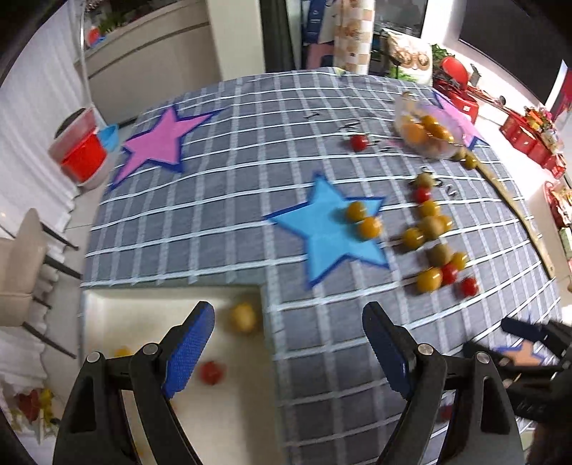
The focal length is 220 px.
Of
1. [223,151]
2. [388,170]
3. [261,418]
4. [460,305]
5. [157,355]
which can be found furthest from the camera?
[223,151]

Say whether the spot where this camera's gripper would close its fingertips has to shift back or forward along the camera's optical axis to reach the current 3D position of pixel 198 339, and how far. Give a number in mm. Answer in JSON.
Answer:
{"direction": "back", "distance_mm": 41}

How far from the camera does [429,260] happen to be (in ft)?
0.649

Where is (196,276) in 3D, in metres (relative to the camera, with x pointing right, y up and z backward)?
(-0.089, -0.031, -0.200)

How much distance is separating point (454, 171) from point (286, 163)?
25.8cm

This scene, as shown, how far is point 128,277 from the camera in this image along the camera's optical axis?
200mm

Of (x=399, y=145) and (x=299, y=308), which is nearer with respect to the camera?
(x=299, y=308)

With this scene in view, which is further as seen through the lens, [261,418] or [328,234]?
[328,234]

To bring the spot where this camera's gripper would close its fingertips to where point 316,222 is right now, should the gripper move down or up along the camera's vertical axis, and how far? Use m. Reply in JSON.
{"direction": "up", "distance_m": 0.057}

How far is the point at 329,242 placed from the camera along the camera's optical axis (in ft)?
0.693

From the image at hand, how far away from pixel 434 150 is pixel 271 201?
0.781ft

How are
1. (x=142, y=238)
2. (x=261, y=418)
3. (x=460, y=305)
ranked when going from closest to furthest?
(x=261, y=418), (x=460, y=305), (x=142, y=238)

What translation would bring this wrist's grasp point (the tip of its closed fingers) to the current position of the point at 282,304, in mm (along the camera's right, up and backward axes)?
(-4, -18, -57)

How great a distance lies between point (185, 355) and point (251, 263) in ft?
0.431

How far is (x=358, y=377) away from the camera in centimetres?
15.6

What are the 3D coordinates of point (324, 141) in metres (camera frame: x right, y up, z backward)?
(0.049, 0.139, -0.274)

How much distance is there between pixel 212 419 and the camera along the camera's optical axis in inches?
5.43

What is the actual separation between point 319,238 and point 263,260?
0.059 m

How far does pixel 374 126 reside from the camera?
0.288 meters

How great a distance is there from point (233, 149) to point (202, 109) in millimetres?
162

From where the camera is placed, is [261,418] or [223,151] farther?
[223,151]

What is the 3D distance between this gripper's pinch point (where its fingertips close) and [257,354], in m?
0.072

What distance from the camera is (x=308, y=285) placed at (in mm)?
194

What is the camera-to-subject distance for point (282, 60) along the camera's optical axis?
38.92 inches

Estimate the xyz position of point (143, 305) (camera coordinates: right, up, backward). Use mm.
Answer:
(-149, -63, -185)

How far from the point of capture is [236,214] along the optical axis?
22.8 cm
